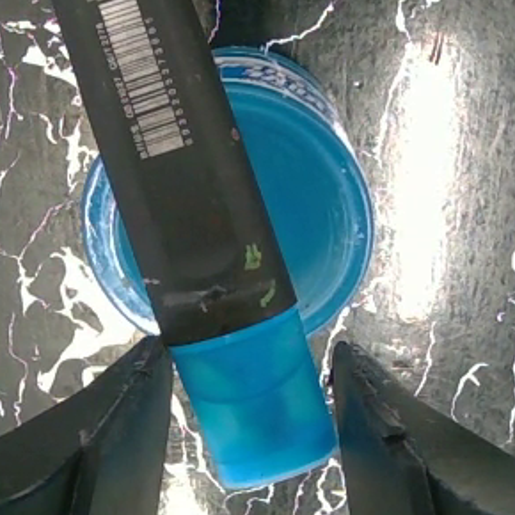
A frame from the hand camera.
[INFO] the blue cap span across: 0.025 m
